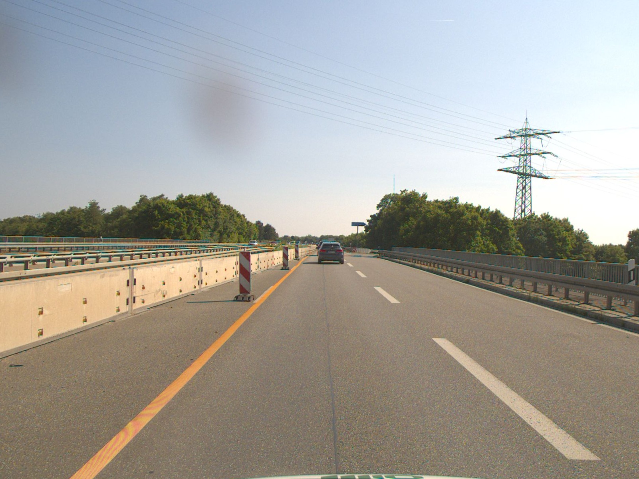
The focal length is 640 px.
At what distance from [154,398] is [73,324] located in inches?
173

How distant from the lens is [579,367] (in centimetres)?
813

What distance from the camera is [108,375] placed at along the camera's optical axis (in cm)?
721

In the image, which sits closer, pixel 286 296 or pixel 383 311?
pixel 383 311

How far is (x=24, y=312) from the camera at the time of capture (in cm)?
856

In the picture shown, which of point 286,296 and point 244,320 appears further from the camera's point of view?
point 286,296

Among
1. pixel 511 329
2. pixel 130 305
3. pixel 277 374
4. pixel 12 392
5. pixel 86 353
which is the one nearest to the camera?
pixel 12 392

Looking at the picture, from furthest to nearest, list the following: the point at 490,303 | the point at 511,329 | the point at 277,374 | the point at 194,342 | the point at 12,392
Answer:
the point at 490,303 → the point at 511,329 → the point at 194,342 → the point at 277,374 → the point at 12,392

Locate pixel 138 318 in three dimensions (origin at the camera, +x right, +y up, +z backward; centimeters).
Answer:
(-345, -144, -1244)

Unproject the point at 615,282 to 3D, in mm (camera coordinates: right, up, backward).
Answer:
(6567, -910, -14145)

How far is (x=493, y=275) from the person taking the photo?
25746mm

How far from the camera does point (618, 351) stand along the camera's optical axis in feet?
31.0

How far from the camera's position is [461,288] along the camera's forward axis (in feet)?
73.5

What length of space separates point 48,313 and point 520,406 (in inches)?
255

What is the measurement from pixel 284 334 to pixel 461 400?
463 cm

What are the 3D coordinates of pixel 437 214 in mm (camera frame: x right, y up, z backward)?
(11364, 2284, -61621)

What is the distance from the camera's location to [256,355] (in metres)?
8.52

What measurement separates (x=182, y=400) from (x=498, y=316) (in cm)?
922

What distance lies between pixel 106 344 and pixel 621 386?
675cm

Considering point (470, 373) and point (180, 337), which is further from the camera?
point (180, 337)

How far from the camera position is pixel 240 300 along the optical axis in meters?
16.1

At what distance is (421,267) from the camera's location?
125ft

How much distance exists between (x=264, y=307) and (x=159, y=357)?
6.32 m
